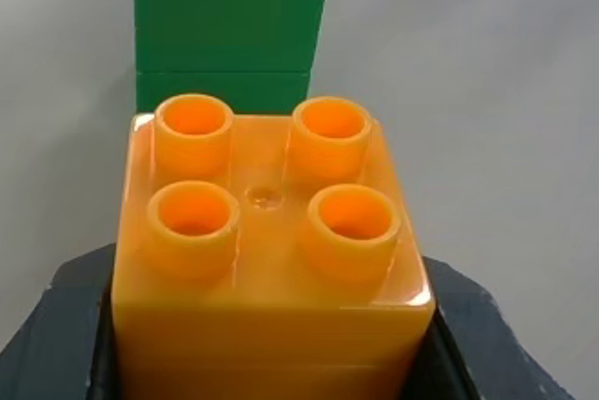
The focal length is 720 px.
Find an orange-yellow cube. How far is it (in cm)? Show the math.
Position in the image: (273, 297)
Edges: (111, 292), (431, 292)
Size in the image = 431 − 111 = 320 px
Real size ≈ 3.2 cm
Depth = focal length × real size / size in the image = 720 × 3.2 / 320 = 7.2 cm
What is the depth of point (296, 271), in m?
0.07
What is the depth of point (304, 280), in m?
0.07
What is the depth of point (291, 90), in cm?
13.5
